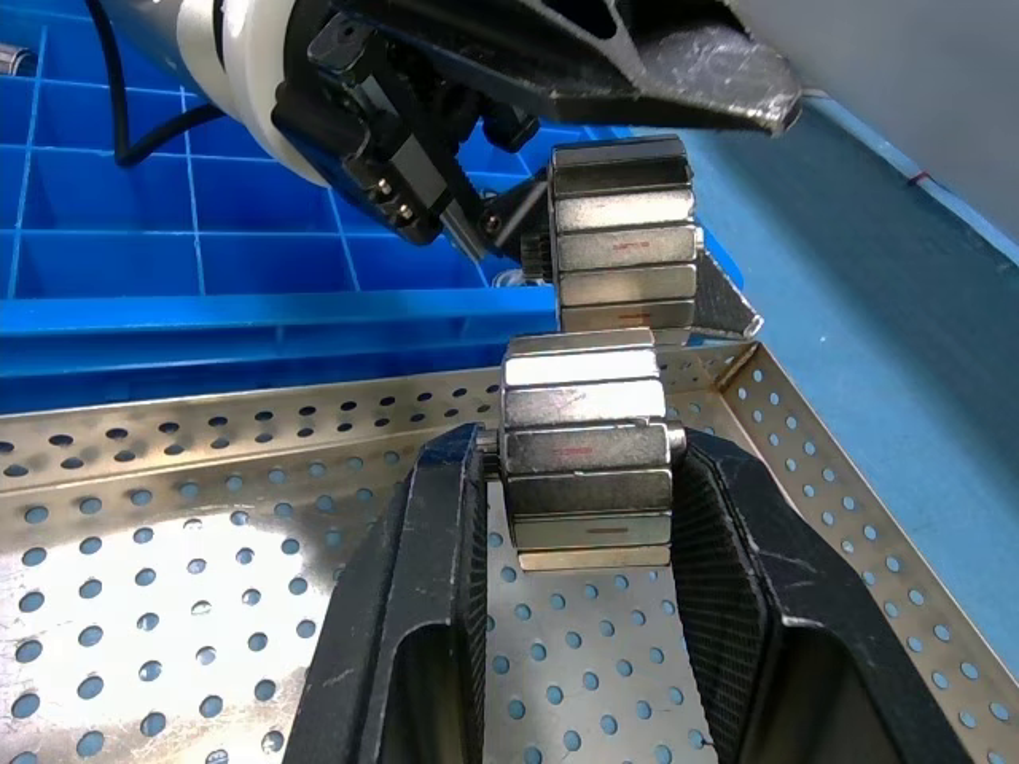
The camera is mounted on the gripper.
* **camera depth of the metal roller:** 8 cm.
